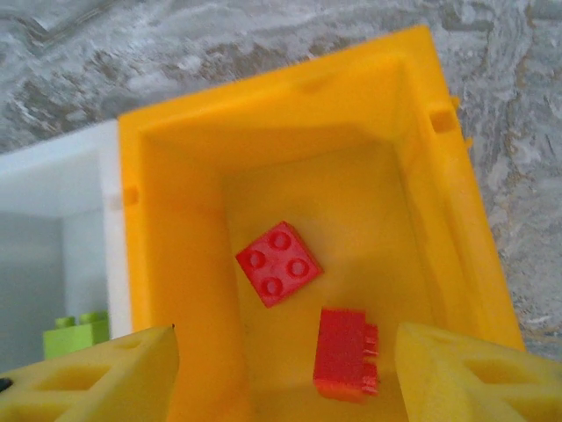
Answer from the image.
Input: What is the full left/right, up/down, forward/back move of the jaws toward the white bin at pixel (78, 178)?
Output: Left: 0.099 meters, up: 0.016 meters, forward: 0.087 meters
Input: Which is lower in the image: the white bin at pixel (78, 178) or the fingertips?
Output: The fingertips
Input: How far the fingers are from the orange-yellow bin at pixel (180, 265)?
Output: About 0.065 meters
